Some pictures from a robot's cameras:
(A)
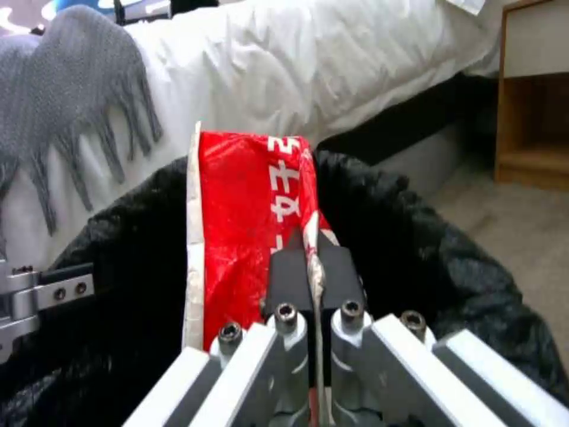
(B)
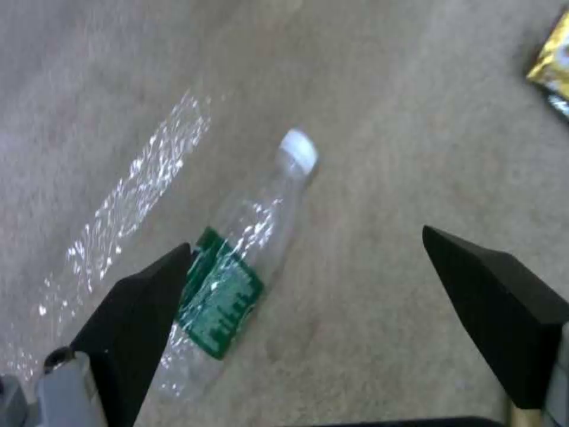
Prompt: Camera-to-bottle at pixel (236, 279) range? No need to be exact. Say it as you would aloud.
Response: twenty centimetres

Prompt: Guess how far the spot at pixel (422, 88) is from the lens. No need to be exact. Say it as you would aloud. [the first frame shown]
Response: eighty-one centimetres

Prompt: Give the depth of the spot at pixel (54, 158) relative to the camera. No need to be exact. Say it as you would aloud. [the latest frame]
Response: twenty-eight centimetres

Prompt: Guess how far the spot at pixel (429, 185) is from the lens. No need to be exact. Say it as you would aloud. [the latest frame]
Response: twenty-seven centimetres

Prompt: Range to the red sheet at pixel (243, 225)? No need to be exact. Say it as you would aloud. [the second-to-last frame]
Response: fifteen centimetres

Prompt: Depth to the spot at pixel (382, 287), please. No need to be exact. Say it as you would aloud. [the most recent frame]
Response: twenty-five centimetres

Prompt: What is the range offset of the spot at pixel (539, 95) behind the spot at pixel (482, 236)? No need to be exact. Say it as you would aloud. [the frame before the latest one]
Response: twenty-two centimetres

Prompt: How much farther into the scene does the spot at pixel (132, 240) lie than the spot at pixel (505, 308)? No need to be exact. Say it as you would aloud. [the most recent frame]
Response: eighteen centimetres

